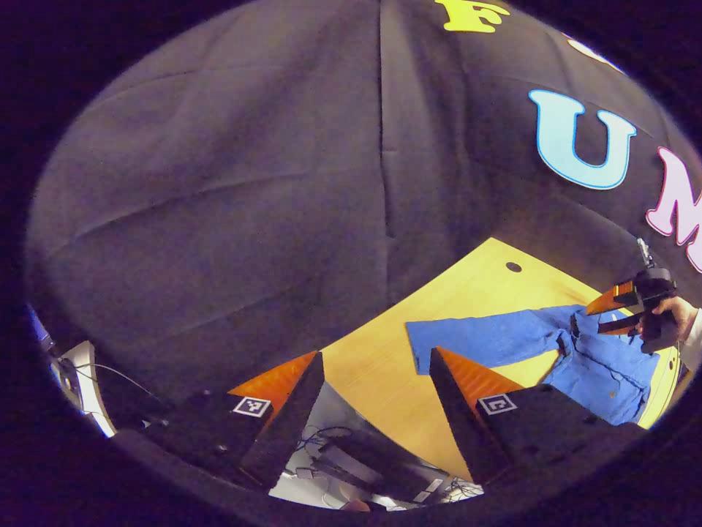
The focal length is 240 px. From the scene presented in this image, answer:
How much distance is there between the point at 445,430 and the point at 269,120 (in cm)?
75.4

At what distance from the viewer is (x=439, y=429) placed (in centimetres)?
23.5

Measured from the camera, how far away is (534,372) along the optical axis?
0.28 meters

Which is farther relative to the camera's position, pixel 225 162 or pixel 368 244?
pixel 368 244

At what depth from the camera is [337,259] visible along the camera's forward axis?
0.72 meters

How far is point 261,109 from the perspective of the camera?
0.40 metres

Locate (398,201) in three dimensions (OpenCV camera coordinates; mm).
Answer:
(152, -228, 721)

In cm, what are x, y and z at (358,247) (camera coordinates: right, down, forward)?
(2.4, -5.7, 74.2)

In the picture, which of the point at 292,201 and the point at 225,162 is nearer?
the point at 225,162

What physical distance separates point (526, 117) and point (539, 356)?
2.231 feet

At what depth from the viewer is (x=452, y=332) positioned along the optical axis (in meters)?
0.39

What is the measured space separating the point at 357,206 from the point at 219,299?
19.50 inches

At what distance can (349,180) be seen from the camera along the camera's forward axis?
2.025ft

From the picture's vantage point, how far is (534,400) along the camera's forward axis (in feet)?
0.18

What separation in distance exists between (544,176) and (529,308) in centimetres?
42.5

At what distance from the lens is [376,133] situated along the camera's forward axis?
0.58 metres

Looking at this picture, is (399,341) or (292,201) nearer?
(399,341)
